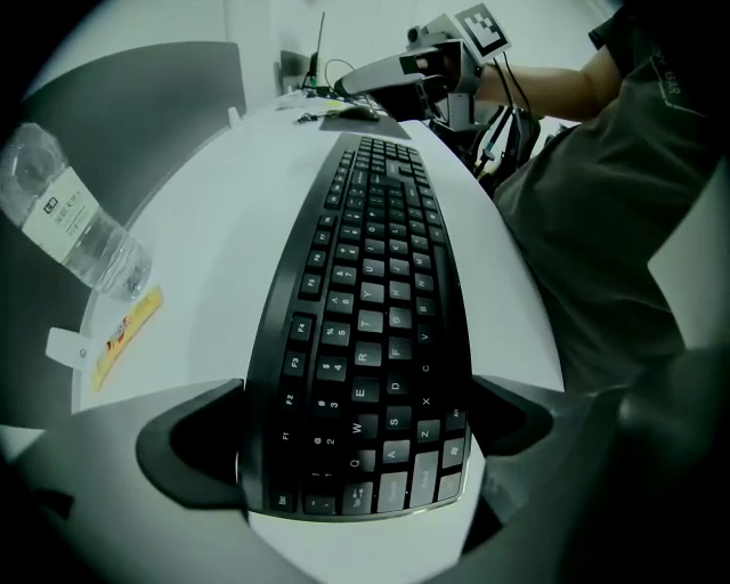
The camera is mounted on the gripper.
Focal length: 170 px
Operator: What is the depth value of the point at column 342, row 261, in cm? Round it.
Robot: 12 centimeters
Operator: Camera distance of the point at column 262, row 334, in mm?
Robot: 97 millimeters
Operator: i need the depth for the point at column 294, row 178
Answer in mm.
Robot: 205 millimeters
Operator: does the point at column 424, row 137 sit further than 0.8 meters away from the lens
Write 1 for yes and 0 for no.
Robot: 0
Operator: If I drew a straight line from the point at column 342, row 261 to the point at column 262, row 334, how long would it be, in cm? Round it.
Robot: 7 centimeters
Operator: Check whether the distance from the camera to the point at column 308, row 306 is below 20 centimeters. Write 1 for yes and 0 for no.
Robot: 1
